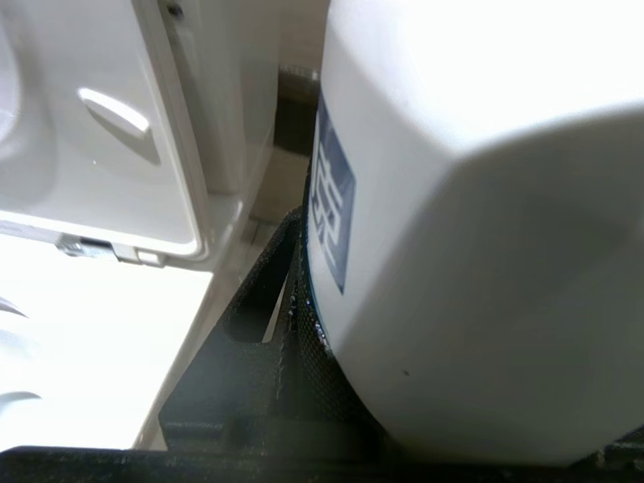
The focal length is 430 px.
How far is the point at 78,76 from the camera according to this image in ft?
0.969

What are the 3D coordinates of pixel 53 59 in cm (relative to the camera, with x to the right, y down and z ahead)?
(-16.7, -11.4, 28.9)

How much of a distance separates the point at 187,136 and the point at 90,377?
0.238 metres

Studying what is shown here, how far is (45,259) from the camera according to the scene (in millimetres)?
456

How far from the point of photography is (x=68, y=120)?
1.068 ft

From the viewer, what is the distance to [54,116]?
32.4cm

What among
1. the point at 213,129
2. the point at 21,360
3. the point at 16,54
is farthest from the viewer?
the point at 21,360

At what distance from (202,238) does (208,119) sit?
107mm

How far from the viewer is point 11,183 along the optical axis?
0.389 metres

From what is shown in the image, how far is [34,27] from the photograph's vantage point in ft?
0.900

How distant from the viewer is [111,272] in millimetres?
454

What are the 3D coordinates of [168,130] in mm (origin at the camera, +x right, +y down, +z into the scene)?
(-108, -79, 320)

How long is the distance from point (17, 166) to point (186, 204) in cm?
13.3

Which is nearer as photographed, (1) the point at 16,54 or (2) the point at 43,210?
(1) the point at 16,54

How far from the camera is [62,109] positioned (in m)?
0.318

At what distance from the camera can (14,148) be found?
354 millimetres

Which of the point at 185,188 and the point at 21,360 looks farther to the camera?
the point at 21,360

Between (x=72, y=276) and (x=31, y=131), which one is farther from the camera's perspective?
(x=72, y=276)

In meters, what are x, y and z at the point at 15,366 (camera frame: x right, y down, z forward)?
(-0.346, 0.142, 0.526)

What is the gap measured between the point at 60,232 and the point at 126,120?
182mm

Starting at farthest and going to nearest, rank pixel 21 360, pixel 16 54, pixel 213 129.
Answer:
pixel 21 360, pixel 213 129, pixel 16 54

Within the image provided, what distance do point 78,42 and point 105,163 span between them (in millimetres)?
99

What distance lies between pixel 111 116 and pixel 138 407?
24.6cm
